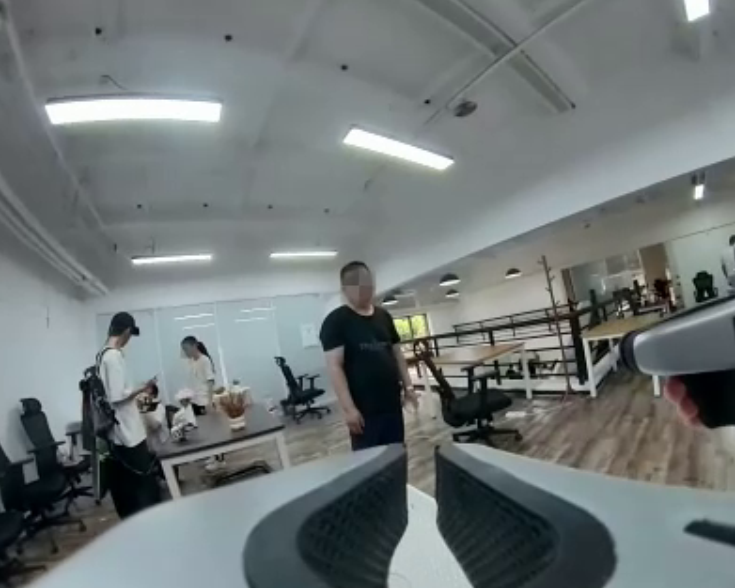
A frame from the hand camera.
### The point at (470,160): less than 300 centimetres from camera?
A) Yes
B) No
B

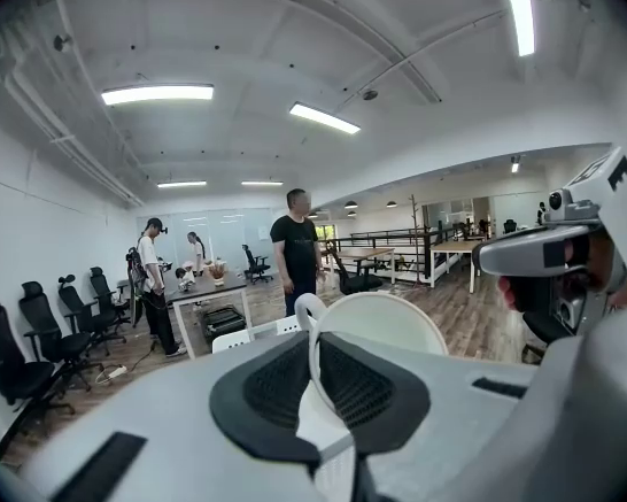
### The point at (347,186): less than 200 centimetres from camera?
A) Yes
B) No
B

